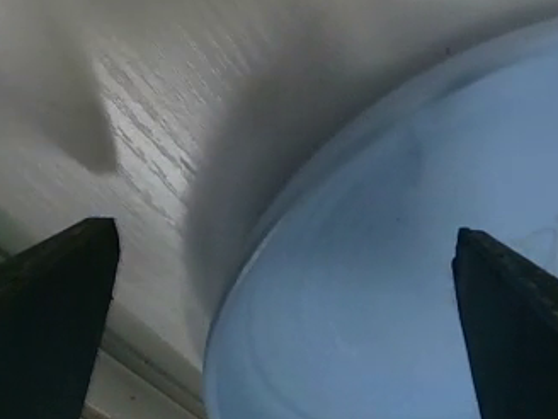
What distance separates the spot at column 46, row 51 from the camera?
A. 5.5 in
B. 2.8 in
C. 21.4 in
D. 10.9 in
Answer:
A. 5.5 in
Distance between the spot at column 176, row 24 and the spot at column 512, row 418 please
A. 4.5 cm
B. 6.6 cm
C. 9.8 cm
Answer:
C. 9.8 cm
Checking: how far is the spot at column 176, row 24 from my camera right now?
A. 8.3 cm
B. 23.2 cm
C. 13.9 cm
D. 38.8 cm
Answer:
C. 13.9 cm
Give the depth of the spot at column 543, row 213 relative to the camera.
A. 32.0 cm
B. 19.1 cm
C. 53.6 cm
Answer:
B. 19.1 cm
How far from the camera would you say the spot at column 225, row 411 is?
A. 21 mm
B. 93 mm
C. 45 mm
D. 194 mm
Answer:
D. 194 mm
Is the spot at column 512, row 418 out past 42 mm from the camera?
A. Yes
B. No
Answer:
A. Yes
